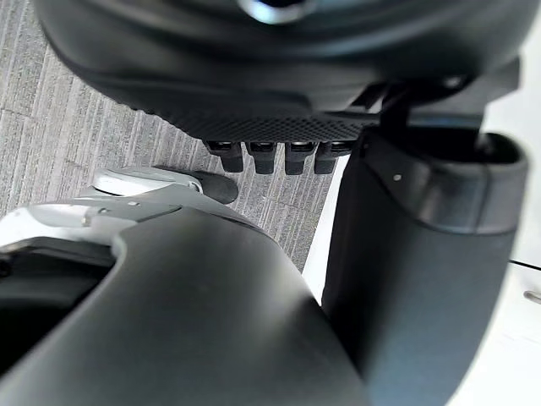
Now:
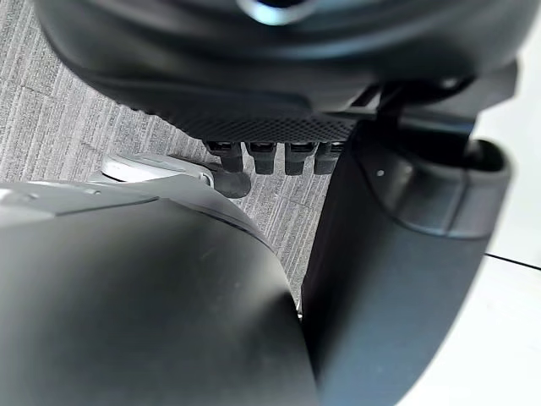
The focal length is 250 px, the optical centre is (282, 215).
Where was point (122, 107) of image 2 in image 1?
[103, 122]
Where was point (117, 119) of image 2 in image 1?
[99, 135]
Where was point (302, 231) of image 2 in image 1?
[292, 231]
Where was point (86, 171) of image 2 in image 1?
[73, 188]
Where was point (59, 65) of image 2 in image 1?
[37, 85]
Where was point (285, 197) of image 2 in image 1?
[273, 199]
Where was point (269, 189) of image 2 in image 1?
[256, 193]
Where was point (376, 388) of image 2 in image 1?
out of view
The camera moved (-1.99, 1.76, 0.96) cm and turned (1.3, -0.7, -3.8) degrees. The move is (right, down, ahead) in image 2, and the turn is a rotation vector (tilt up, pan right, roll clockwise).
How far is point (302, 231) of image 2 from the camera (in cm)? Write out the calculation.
Match in image 1: (292, 231)
Lens distortion: small
With the camera's turn undone = (292, 231) rotated by (-1.3, 0.7, 3.8) degrees = (294, 237)
Disparity in x = 294 - 302 = -8 px, too small to triangulate
Depth by eye ≈ 63.6 cm
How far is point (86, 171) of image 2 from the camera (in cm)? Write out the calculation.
Match in image 1: (73, 188)
Lens distortion: small
With the camera's turn undone = (73, 188) rotated by (-1.3, 0.7, 3.8) degrees = (81, 180)
Disparity in y = 180 - 171 = 9 px, too small to triangulate
Depth by eye ≈ 49.9 cm
